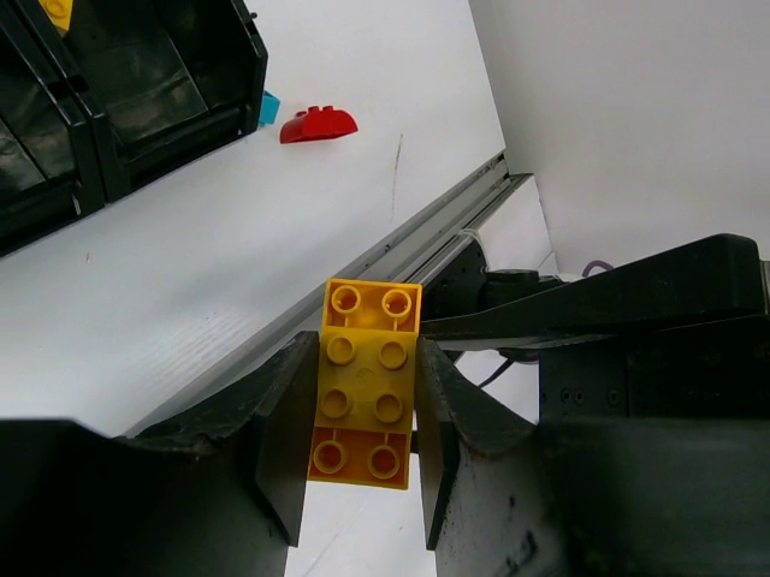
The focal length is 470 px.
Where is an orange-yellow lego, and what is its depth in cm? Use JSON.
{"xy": [369, 329], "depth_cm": 15.0}
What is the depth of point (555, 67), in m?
0.625
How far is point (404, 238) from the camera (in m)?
0.531
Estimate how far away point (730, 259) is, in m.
0.119
